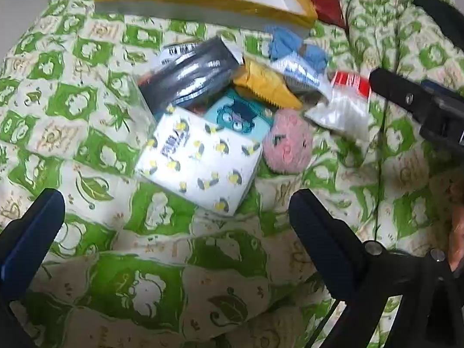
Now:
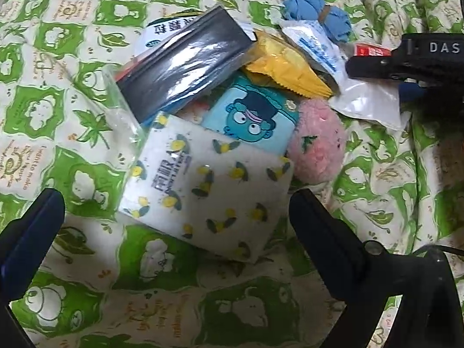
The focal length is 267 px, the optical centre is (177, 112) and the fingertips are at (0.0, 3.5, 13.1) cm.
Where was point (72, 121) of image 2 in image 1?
[102, 111]
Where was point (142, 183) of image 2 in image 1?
[154, 150]
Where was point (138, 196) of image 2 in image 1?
[150, 160]
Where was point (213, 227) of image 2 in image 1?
[201, 185]
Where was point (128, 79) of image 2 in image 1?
[147, 84]
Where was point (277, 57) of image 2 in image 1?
[257, 75]
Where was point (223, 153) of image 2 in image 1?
[212, 133]
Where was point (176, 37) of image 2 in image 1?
[184, 57]
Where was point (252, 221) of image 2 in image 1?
[230, 183]
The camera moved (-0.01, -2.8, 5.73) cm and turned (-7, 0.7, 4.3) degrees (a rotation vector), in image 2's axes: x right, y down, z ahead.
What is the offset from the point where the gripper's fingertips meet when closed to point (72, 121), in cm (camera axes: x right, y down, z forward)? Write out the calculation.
In image 1: (102, 111)
Lens distortion: small
Corrected for the turn = (102, 111) rotated by (7, -0.7, -4.3) degrees = (97, 84)
Parallax in y = 84 - 121 = -37 px
Pixels from centre = 84 - 112 = -28 px
Depth = (focal length · move down - pixels from centre · move ahead) / parallax = (267 · (-2.8) - (-28) · 5.73) / (-37) = (-747.6 - (-160.44)) / (-37) = -587.16 / (-37) = 15.9 cm
Right of the camera ≈ -6.6 cm
Down from the camera ≈ 0.6 cm
From the fingertips = (right, down, depth) - fingertips = (-6.6, 0.6, 15.9) - (0.0, 3.5, 13.1) = (-6.6, -2.9, 2.8) cm
Would the fingertips close on that exact spot? no
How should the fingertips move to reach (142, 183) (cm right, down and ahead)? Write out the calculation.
In image 1: (154, 150)
Lens distortion: small
Corrected for the turn = (154, 150) rotated by (7, -0.7, -4.3) degrees = (153, 119)
Parallax in y = 119 - 183 = -64 px
Pixels from centre = 119 - 112 = 7 px
Depth = (focal length · move down - pixels from centre · move ahead) / parallax = (267 · (-2.8) - 7 · 5.73) / (-64) = (-747.6 - 40.11) / (-64) = -787.71 / (-64) = 12.3 cm
Right of the camera = (x - centre x) · depth / focal length = (142 - 177) · 12.3 / 267 = -1.6 cm
Down from the camera = (y - centre y) · depth / focal length = (183 - 112) · 12.3 / 267 = 3.3 cm
From the fingertips = (right, down, depth) - fingertips = (-1.6, 3.3, 12.3) - (0.0, 3.5, 13.1) = (-1.6, -0.2, -0.8) cm
Would the fingertips close on that exact spot? yes
